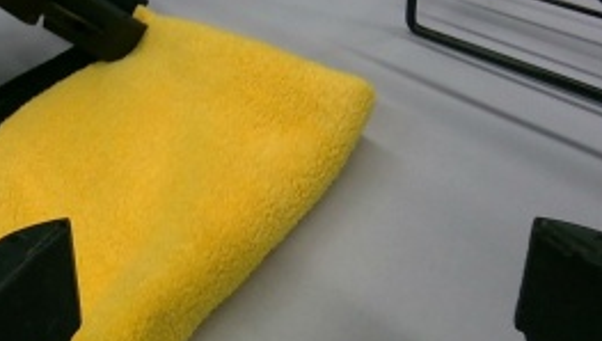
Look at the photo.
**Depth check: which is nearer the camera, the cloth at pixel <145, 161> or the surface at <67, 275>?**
The surface at <67, 275>.

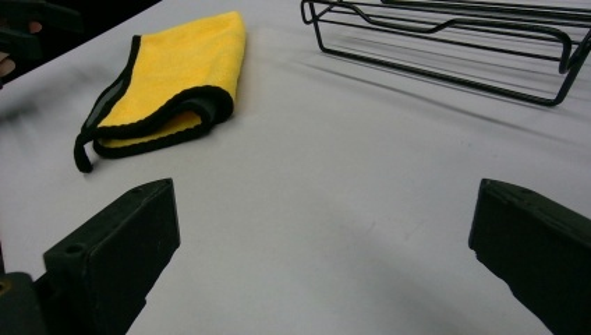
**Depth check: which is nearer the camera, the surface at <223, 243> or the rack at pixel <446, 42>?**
The surface at <223, 243>.

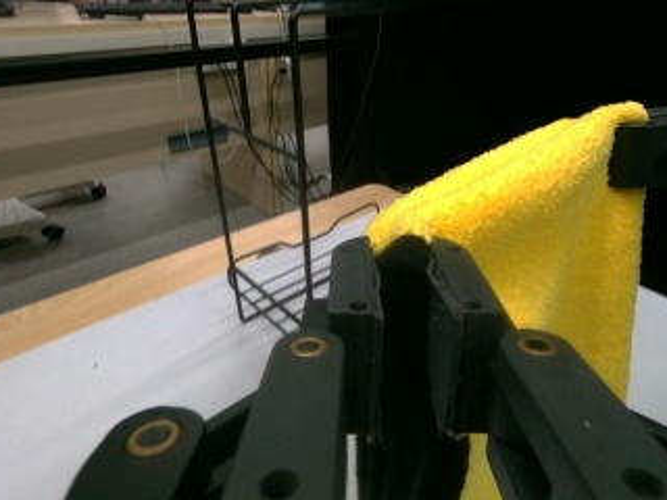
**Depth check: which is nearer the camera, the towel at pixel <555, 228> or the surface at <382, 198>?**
The towel at pixel <555, 228>.

